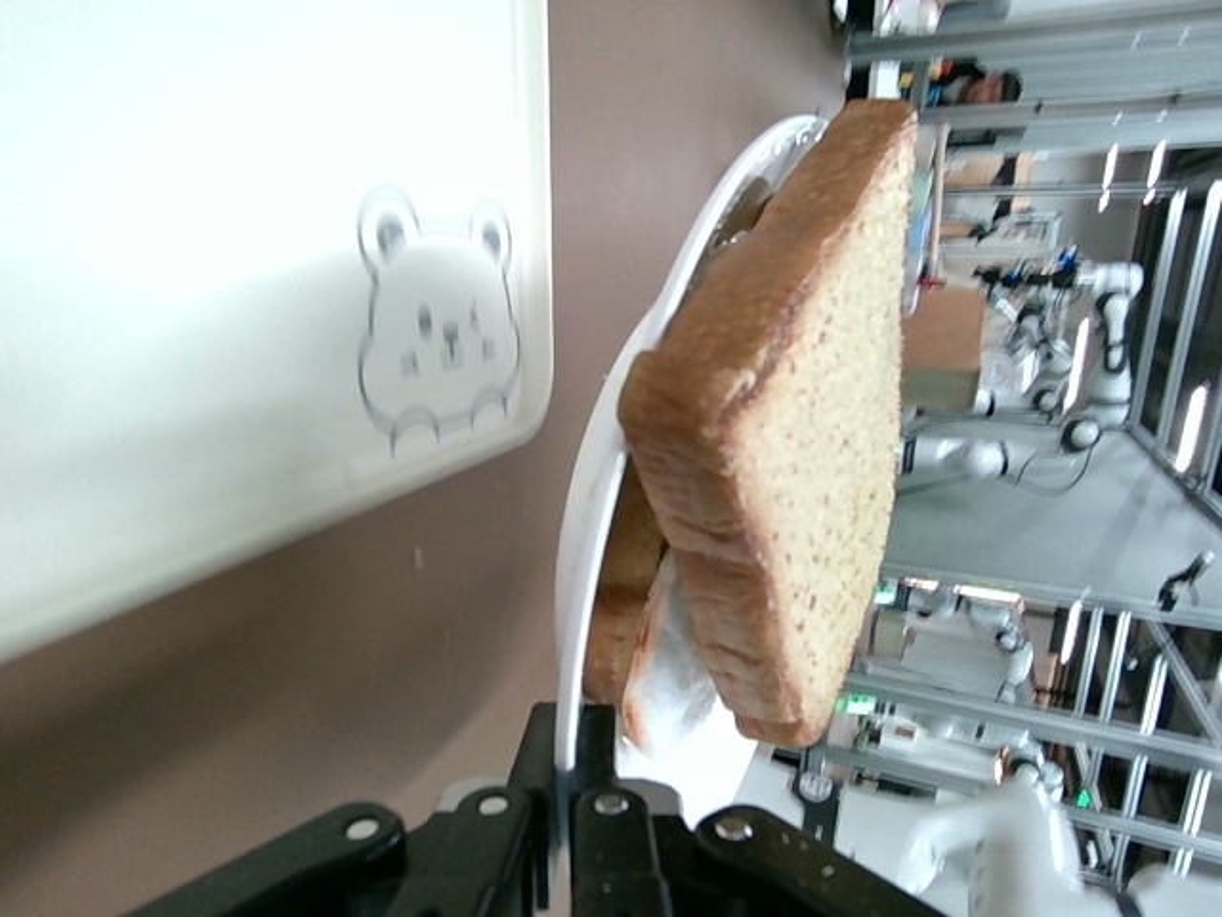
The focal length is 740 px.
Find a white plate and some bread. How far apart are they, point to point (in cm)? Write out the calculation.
White plate: pixel (778, 148), depth ≈ 16.6 cm
Bread: pixel (760, 411), depth ≈ 12.0 cm
Offset in the image plane ≈ 6.4 cm
Depth offset = 16.6 − 12.0 = 4.6 cm
Straight-line distance = √(offset in the image plane² + depth offset²) = √(6.4² + 4.6²) = 7.9 cm
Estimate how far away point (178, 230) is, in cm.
19.8
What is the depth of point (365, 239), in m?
0.26
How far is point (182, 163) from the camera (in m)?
0.20
